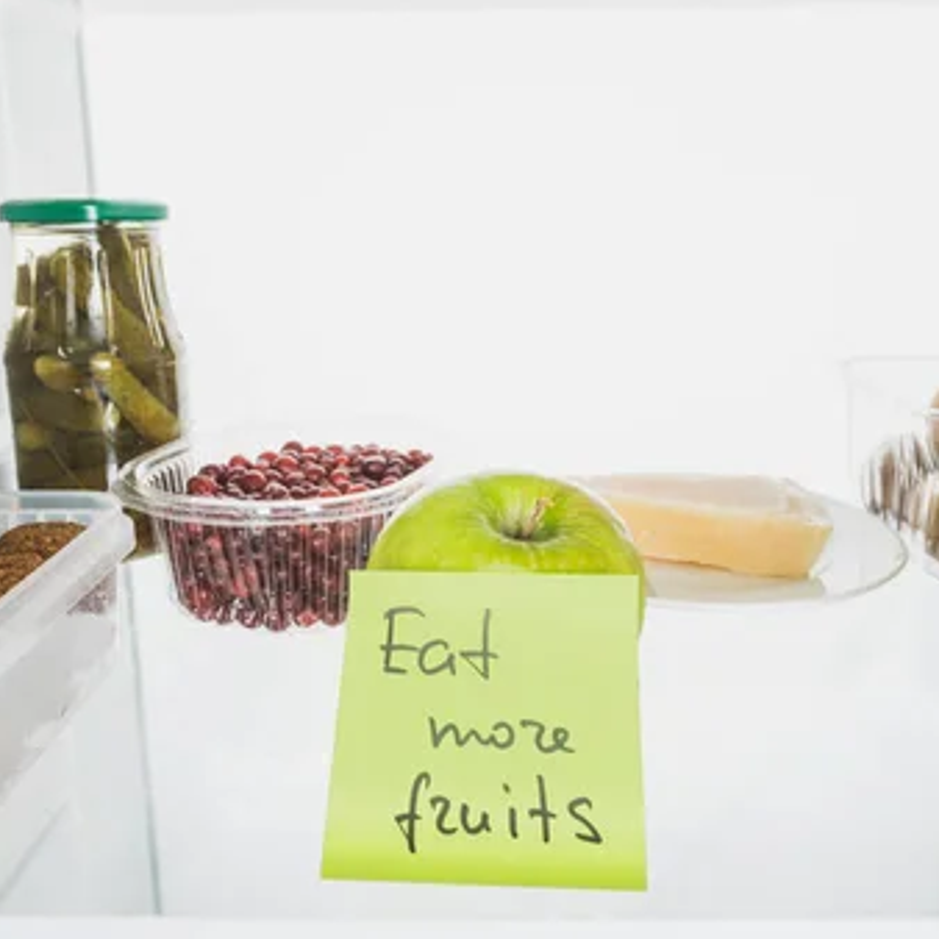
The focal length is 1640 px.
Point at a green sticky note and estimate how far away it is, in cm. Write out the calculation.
Position in the image: (490, 732)
Opposite edges: (451, 882), (529, 576)
Apparent span = √((529 − 451)² + (882 − 576)²) = 316 px
Physical span ≈ 8.6 cm
Distance from the camera = focal length × physical span / apparent span = 1640 × 8.6 / 316 = 44.6 cm
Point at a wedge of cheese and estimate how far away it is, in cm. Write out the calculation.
Position in the image: (720, 520)
Opposite edges: (584, 482), (829, 540)
Apparent span = √((829 − 584)² + (540 − 482)²) = 252 px
Physical span ≈ 9.9 cm
Distance from the camera = focal length × physical span / apparent span = 1640 × 9.9 / 252 = 64.4 cm
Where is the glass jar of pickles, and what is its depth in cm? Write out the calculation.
Position in the image: (90, 343)
Opposite edges: (84, 201), (140, 554)
Apparent span = √((140 − 84)² + (554 − 201)²) = 357 px
Physical span ≈ 14.6 cm
Distance from the camera = focal length × physical span / apparent span = 1640 × 14.6 / 357 = 67.1 cm
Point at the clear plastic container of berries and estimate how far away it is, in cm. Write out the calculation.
Position in the image: (270, 520)
Opposite edges: (156, 534), (429, 482)
Apparent span = √((429 − 156)² + (534 − 482)²) = 278 px
Physical span ≈ 10.5 cm
Distance from the camera = focal length × physical span / apparent span = 1640 × 10.5 / 278 = 61.9 cm
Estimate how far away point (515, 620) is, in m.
0.467
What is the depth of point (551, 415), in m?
0.827
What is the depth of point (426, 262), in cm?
79.9
